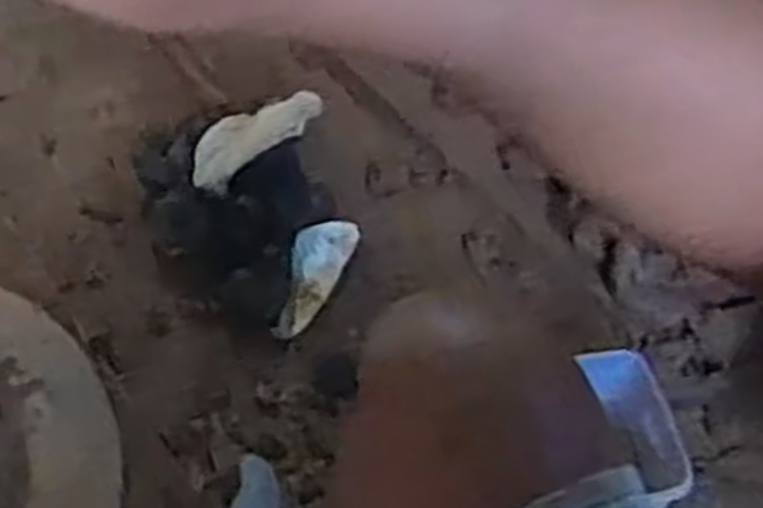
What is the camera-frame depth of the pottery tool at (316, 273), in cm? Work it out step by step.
Opposite edges: (339, 219), (279, 340)
Physical size parallel to the image plane ≈ 13.5 cm
Size in pixels = √((339 - 279)² + (340 - 219)²) = 135 px
Focal length ≈ 1140 px
Distance = focal length · physical size / size in pixels = 1140 · 13.5 / 135 = 114.0 cm
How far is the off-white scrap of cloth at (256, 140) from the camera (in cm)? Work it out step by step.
Opposite edges: (193, 185), (317, 94)
Physical size parallel to the image plane ≈ 15.6 cm
Size in pixels = √((317 - 193)² + (185 - 94)²) = 154 px
Distance = focal length · physical size / size in pixels = 1140 · 15.6 / 154 = 115.5 cm
